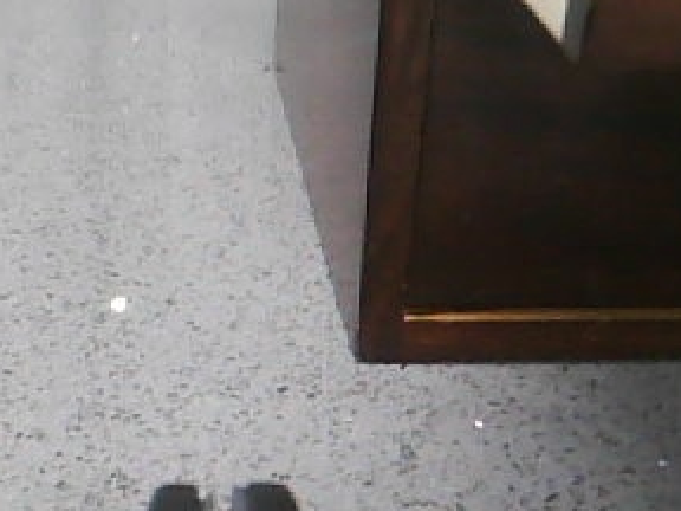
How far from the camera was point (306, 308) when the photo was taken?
0.351 metres

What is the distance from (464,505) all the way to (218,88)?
12.29 inches

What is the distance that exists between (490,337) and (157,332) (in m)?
0.094

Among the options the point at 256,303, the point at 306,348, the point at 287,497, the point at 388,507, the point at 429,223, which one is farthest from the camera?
the point at 256,303

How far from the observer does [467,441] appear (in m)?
0.292

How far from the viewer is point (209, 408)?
0.299 meters

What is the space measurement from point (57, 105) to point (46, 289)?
7.00 inches

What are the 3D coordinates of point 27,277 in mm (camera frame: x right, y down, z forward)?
(-98, 7, 359)

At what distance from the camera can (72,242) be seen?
1.258 ft

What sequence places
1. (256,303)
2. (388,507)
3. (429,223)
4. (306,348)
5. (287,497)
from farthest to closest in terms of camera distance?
(256,303) > (306,348) > (429,223) > (388,507) > (287,497)

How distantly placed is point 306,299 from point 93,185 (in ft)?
0.386

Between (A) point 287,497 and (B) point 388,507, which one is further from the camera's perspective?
(B) point 388,507

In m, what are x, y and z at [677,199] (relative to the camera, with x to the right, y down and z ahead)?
(0.086, -0.014, 0.313)

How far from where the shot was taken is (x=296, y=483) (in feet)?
0.895

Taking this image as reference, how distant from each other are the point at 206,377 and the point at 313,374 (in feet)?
0.095

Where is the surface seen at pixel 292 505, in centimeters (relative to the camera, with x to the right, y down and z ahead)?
(-0.5, 2.3, 10.8)

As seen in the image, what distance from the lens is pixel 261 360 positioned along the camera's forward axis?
1.055ft

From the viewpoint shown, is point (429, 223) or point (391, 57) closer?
point (391, 57)

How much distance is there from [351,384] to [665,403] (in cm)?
8.1

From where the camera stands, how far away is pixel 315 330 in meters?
0.339

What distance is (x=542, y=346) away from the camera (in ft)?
1.064

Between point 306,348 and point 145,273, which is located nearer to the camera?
point 306,348

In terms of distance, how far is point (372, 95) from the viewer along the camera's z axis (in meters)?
0.289
